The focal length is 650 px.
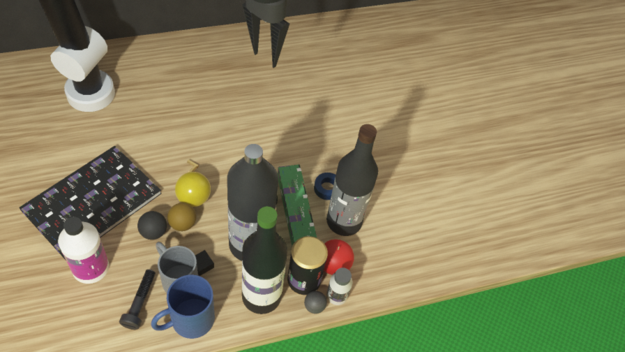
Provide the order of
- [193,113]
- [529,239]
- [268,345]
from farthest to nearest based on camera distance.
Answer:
1. [268,345]
2. [193,113]
3. [529,239]

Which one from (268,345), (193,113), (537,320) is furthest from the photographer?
(537,320)

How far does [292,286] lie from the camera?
48.56 inches

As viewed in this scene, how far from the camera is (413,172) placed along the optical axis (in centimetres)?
144.0

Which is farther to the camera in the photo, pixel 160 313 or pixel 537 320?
pixel 537 320

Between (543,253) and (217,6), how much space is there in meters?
0.950

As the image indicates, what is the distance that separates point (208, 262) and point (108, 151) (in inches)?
13.65

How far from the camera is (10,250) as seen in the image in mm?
1244

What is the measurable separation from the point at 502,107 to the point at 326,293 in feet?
2.193

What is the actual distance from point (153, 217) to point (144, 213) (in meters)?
0.026

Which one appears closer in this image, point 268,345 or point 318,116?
point 318,116

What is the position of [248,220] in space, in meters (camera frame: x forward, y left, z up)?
(1.141, 0.113, -0.078)

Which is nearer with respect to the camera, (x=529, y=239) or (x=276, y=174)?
(x=276, y=174)

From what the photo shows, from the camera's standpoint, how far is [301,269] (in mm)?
1158

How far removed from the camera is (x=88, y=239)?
113.0 centimetres

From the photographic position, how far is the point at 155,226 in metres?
1.245

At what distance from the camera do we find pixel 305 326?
3.981 ft

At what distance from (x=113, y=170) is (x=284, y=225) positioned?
1.235ft

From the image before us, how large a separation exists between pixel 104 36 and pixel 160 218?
1.846 ft

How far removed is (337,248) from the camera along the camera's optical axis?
1.239 metres

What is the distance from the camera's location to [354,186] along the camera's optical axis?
3.867ft

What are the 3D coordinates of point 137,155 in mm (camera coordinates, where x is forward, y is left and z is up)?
(1395, 378, 44)

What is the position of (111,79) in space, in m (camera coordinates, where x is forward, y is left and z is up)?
(1.467, 0.455, 0.218)
